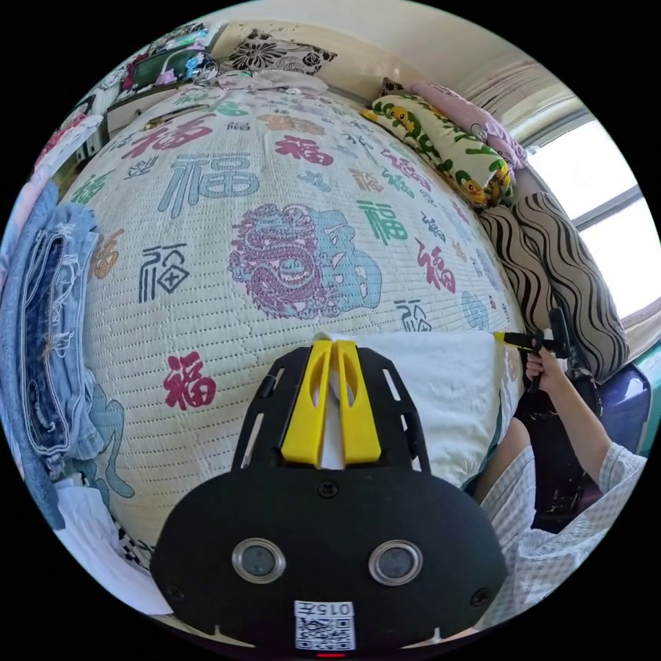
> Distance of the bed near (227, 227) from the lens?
Approx. 0.146 metres
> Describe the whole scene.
A bed with a pale cover decorated with colorful Chinese characters and a dragon design fills most of the view. Folded denim lies on the left, while patterned pillows or cushions sit on the right near a bright window. A black gripper with yellow jaws is in the foreground over a white cloth, and a person's hand holds another yellow-tipped tool at the right.
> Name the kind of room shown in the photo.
A bedroom
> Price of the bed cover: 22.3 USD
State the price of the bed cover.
22.3 USD
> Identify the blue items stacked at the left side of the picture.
They are folded denim garments, such as jeans.
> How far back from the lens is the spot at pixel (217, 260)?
Approx. 0.136 metres
